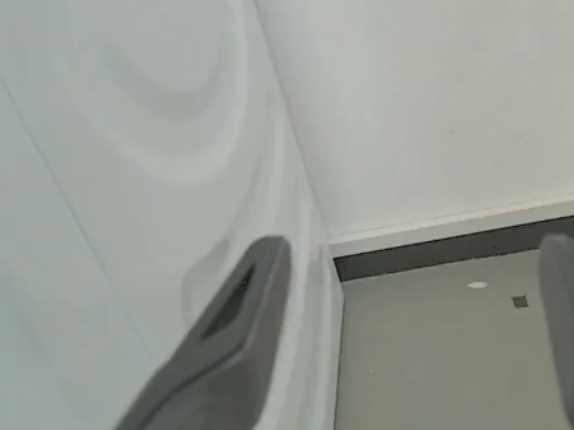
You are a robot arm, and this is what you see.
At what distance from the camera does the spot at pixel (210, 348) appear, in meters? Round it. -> 0.09 meters
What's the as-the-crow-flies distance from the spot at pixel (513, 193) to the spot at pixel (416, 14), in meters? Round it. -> 0.26 meters
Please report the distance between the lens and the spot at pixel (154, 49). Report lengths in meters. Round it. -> 0.40 meters
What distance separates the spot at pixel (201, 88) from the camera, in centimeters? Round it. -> 47 centimeters
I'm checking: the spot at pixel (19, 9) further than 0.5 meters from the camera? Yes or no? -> No
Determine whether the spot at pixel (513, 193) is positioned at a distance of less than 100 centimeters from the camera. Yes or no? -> Yes
